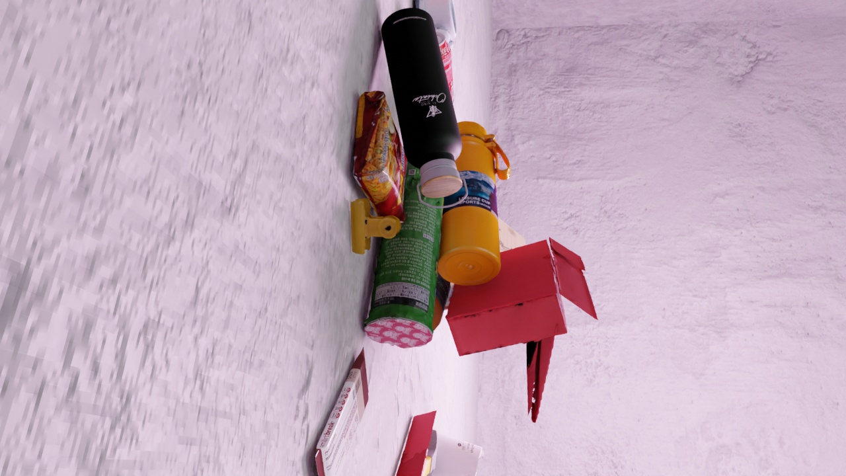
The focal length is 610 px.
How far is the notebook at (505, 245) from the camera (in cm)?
117.8
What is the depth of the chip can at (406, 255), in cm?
69.5
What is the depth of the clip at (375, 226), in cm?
58.3
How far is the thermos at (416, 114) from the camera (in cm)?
64.9
